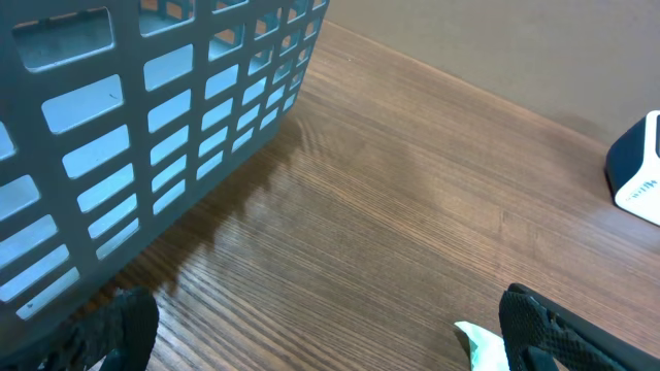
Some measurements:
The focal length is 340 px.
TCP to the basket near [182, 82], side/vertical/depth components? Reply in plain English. About 6.5 centimeters to the left, 4.8 centimeters up and 8.2 centimeters forward.
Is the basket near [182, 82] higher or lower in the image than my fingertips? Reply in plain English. In the image, the basket near [182, 82] appears higher than the fingertips.
